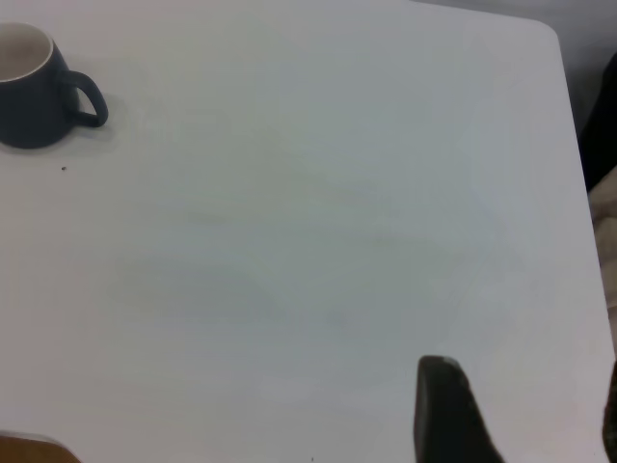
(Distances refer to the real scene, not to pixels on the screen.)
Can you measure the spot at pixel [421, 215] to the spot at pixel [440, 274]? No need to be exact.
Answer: Best guess: 6 cm.
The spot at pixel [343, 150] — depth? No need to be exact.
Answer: Estimated at 60 cm.
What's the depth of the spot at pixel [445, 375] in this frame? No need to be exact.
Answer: Roughly 11 cm from the viewpoint.
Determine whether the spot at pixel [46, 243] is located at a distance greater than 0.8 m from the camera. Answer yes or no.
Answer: No
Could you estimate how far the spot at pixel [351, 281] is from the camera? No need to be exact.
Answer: About 53 cm from the camera.
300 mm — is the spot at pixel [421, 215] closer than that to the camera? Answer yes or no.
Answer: No
